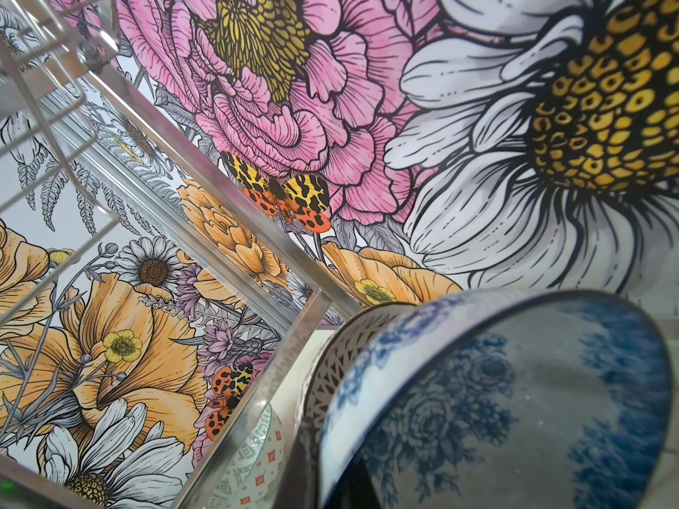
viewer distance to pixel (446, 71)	16.1 cm
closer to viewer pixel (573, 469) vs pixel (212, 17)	pixel (573, 469)
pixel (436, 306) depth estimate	7.5 cm
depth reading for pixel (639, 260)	17.5 cm
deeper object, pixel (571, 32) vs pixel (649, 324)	pixel (571, 32)
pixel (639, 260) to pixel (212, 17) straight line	32.0 cm
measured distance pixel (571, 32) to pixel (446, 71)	5.1 cm
